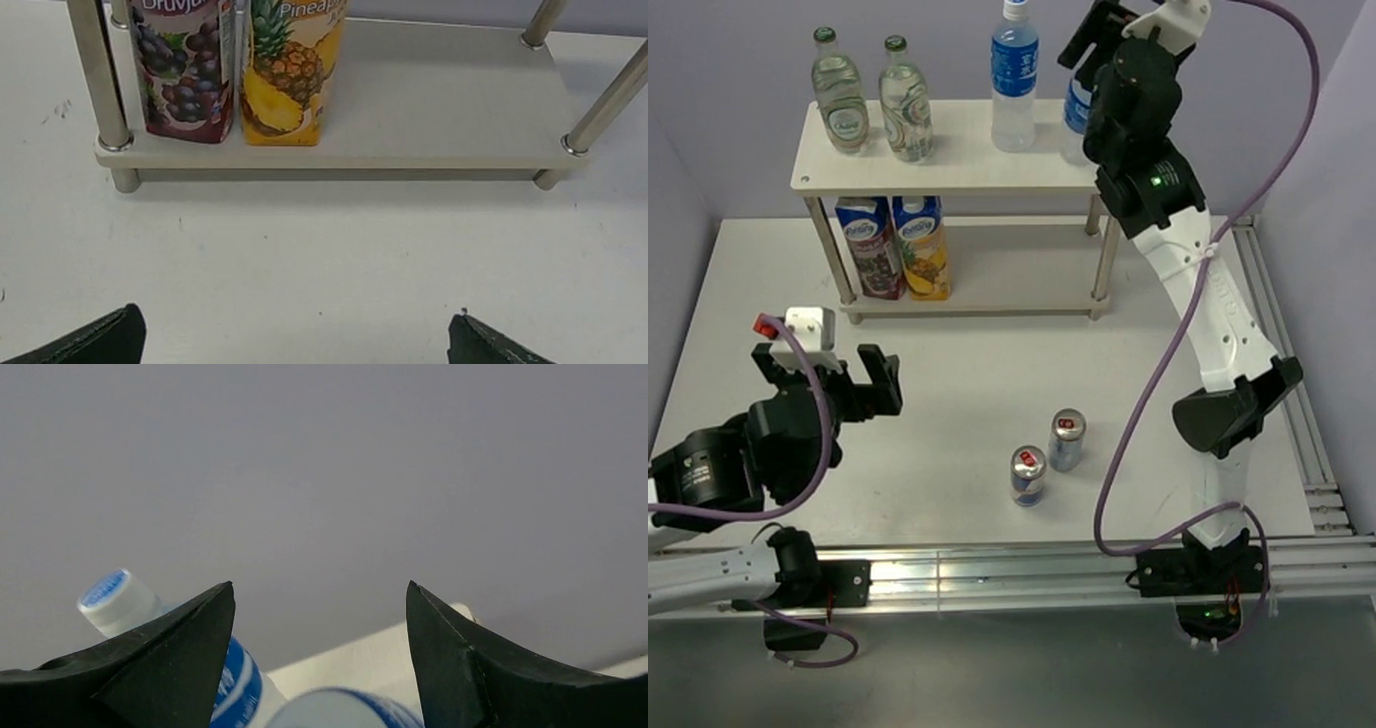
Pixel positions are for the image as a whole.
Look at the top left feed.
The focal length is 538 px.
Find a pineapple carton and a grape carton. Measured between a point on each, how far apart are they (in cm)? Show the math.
Pineapple carton: at (294, 32), depth ≈ 38.4 cm
Grape carton: at (172, 32), depth ≈ 37.3 cm
Gap across the image ≈ 8.5 cm
Depth gap = 38.4 - 37.3 = 1.1 cm
Straight-line distance = sqrt(gap across the image^2 + depth gap^2) = sqrt(8.5^2 + 1.1^2) = 8.6 cm
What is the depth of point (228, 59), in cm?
41.6
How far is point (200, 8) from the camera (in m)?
0.360
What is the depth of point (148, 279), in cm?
48.8
